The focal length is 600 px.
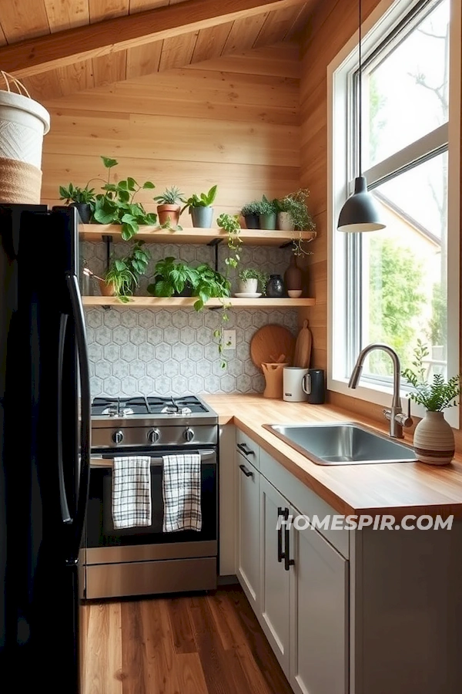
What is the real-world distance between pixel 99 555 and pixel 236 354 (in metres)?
1.37

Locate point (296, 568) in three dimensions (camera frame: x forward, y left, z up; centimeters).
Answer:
(188, -20, -70)

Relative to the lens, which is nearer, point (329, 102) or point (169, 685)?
point (169, 685)

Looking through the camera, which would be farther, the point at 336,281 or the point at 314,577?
the point at 336,281

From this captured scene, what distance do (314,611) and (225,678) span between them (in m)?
0.69

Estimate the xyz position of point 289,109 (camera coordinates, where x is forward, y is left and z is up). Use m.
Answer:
(3.55, -0.34, 1.40)

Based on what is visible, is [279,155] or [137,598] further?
[279,155]

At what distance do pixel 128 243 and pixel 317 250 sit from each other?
1061 millimetres

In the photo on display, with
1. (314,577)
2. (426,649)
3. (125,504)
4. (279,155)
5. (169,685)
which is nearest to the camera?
(426,649)

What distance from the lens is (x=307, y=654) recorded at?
178cm

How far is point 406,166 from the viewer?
95.0 inches

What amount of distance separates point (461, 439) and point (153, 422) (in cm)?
136

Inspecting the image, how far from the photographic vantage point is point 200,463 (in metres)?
2.76

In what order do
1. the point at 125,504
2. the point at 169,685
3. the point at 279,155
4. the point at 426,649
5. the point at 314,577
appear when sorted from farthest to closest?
the point at 279,155 → the point at 125,504 → the point at 169,685 → the point at 314,577 → the point at 426,649

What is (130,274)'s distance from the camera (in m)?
3.18

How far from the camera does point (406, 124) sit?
2471 mm

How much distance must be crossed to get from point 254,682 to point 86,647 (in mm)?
692

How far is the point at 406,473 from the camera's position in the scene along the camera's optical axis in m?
1.71

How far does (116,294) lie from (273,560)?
1596 mm

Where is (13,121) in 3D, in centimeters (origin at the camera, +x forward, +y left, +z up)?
(179, 65, 67)

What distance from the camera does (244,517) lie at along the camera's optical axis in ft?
8.74

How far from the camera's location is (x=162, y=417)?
2.75m

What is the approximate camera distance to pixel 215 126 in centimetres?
346
